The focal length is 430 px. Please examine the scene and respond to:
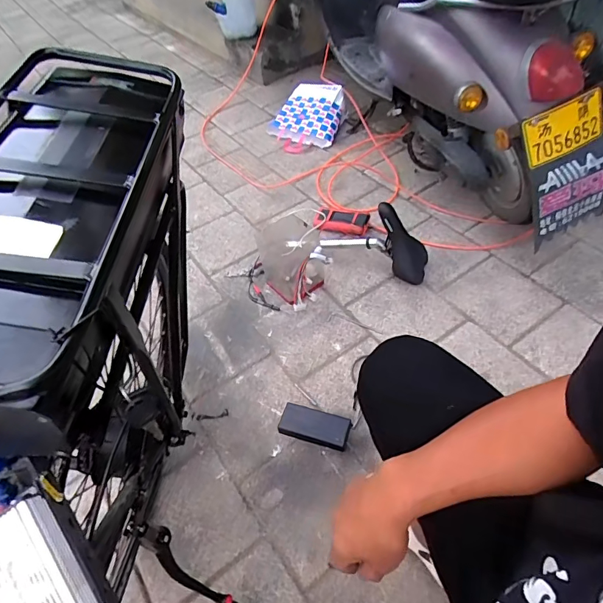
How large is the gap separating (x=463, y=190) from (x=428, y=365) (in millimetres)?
1027

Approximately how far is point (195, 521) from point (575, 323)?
42.86 inches

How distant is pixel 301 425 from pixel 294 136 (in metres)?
1.255

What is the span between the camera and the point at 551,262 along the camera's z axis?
130.5 cm

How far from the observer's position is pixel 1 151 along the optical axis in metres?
0.465

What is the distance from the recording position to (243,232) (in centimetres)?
150.6

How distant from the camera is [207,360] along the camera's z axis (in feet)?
3.935

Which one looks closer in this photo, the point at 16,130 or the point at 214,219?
the point at 16,130

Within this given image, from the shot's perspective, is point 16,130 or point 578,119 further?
point 578,119

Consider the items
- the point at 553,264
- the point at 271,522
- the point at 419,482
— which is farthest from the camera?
the point at 553,264

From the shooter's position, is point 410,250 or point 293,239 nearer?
point 410,250

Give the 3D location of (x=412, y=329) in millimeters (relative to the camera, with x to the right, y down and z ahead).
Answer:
(311, 79, 1214)

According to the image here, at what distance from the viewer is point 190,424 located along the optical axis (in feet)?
3.521

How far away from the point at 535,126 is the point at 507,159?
0.821 feet

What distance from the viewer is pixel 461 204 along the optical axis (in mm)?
1466

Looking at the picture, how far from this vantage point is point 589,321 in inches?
46.52

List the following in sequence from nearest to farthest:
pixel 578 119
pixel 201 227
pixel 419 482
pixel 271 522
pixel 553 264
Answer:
pixel 419 482, pixel 271 522, pixel 578 119, pixel 553 264, pixel 201 227

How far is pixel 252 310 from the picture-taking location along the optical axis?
130.2cm

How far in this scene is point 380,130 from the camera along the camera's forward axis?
1.863 meters

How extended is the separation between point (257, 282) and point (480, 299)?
26.15 inches

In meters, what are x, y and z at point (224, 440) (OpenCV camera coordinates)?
(-0.186, 0.334, 1.046)

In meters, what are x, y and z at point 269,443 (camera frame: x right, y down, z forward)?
(-0.076, 0.339, 1.037)

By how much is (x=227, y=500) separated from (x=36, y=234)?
783 mm
